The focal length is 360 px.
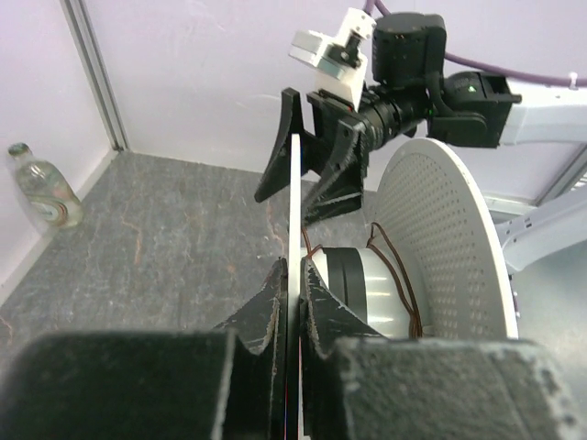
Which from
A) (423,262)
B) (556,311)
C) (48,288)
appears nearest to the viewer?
(423,262)

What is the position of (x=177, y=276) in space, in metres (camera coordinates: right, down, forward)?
(-0.213, 0.097, 0.629)

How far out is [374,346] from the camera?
33mm

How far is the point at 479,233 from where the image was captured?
0.122 meters

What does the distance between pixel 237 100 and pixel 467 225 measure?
27.56 inches

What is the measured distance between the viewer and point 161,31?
667 millimetres

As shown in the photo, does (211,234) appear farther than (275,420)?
Yes

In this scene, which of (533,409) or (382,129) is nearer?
(533,409)

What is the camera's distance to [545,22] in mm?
581

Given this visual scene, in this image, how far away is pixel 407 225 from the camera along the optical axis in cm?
18.8

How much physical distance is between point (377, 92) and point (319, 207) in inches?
5.14

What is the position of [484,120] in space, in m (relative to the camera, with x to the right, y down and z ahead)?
(0.183, -0.099, 0.353)

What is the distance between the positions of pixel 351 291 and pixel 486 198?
30.97 inches

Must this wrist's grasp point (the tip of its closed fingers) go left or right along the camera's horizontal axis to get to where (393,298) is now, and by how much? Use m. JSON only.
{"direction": "right", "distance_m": 0.048}

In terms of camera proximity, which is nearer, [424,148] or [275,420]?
[275,420]

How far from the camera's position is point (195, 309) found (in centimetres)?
59.1

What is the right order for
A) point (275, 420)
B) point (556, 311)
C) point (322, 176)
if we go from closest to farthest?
point (275, 420) → point (322, 176) → point (556, 311)

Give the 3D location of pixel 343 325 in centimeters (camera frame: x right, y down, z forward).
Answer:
(1.0, 2.3, 8.0)

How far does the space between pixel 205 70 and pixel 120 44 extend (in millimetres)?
169

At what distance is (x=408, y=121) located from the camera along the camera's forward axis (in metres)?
0.367

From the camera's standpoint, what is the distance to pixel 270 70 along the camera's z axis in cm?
69.6

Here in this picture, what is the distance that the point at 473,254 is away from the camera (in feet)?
0.409

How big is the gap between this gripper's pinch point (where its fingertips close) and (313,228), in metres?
0.583

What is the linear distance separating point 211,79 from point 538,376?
0.782 metres

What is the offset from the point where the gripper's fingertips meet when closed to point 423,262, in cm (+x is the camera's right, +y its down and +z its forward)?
(6.0, 0.0, 1.7)

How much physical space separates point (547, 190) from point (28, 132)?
1.064 metres

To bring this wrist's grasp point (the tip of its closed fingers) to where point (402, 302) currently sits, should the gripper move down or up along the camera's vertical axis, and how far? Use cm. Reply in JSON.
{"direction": "down", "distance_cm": 1.9}
